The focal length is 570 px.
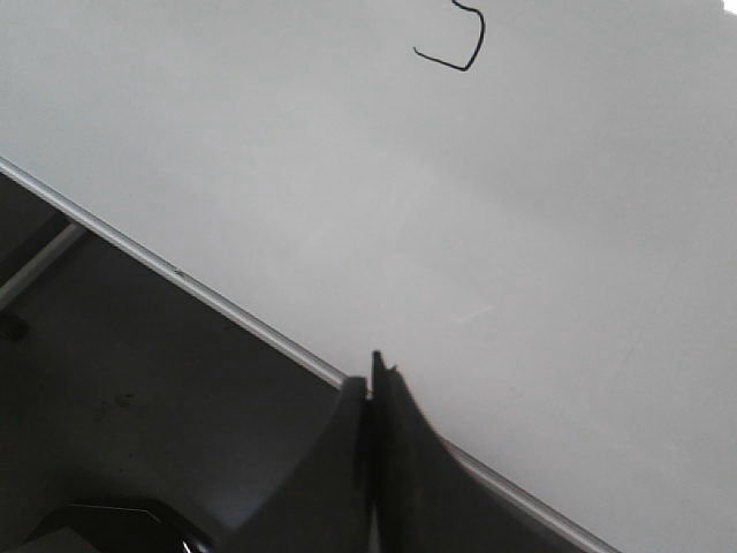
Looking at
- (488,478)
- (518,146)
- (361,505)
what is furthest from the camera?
(488,478)

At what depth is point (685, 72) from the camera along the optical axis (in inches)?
11.74

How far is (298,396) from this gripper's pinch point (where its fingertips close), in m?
1.104

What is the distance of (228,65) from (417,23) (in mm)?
151

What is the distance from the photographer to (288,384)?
1.195 metres

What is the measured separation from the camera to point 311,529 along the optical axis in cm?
6.5

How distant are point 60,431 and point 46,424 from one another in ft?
0.110

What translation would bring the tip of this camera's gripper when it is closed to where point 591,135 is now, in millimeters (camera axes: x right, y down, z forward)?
(128, -106, 214)

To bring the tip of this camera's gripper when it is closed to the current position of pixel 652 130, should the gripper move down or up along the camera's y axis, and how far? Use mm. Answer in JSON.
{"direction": "up", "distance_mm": 105}

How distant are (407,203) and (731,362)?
0.222 meters

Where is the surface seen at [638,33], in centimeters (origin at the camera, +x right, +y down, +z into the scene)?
(14.4, -12.1, 30.2)

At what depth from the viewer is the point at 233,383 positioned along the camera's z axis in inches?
47.22

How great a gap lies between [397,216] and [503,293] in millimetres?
92

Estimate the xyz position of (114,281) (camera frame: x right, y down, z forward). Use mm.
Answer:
(-571, 42, 1303)

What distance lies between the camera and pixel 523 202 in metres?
0.363

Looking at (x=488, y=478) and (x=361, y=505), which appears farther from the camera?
(x=488, y=478)

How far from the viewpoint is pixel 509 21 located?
0.328 meters

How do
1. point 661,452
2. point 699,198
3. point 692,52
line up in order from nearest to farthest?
point 692,52, point 699,198, point 661,452

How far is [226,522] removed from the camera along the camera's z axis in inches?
42.63

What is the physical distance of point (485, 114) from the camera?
35.4 cm

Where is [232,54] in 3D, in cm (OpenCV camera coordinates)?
(-9.7, -15.3, 41.9)

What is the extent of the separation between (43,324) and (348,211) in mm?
1104

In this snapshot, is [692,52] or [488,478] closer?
[692,52]

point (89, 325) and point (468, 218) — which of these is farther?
point (89, 325)

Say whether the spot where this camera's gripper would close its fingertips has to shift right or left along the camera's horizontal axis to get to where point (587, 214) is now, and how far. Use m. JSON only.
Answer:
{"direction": "right", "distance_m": 0.133}

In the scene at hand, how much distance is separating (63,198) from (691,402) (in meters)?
0.560

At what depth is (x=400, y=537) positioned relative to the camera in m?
0.065
